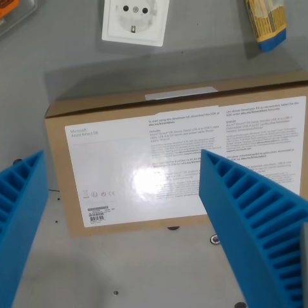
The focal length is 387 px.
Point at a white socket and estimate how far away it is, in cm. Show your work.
Position in the image: (135, 21)
Endpoints: (102, 19), (166, 23)
Apparent size = √((166 - 102)² + (23 - 19)²) = 64 px
Actual size ≈ 6.1 cm
Distance from the camera = focal length · actual size / apparent size = 387 · 6.1 / 64 = 36.9 cm
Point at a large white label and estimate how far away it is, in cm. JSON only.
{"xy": [171, 164], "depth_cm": 42.4}
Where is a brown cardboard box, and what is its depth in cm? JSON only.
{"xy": [183, 160], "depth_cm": 42.2}
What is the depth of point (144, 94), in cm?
42.4
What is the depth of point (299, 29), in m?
0.424
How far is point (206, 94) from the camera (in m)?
0.393
